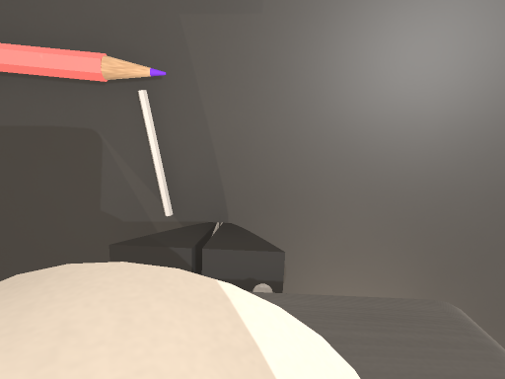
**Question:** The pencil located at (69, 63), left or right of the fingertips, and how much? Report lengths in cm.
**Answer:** 5 centimeters to the left.

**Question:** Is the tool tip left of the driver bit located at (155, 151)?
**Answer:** Nope.

